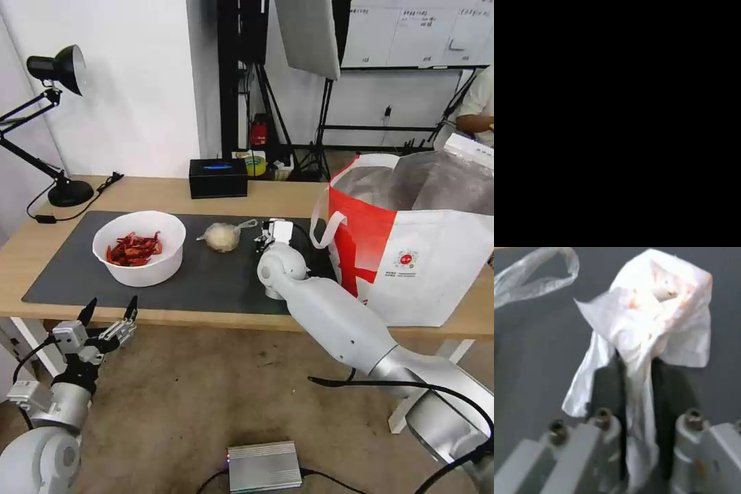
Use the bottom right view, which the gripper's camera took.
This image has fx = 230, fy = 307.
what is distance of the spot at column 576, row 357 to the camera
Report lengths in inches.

Approx. 6.0 in.

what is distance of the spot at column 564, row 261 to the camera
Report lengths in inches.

Approx. 8.0 in.

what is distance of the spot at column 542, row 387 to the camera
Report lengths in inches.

Approx. 5.6 in.

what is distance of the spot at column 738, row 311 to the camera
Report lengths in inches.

Approx. 6.3 in.

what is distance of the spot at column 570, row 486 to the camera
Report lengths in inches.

Approx. 2.4 in.

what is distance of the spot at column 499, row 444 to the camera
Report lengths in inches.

Approx. 5.0 in.

